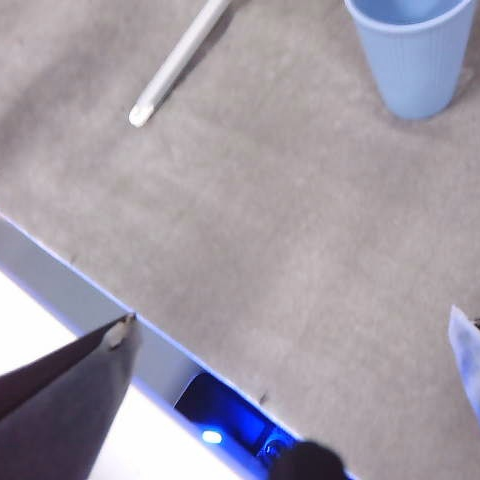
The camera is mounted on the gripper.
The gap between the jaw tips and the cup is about 20 cm.
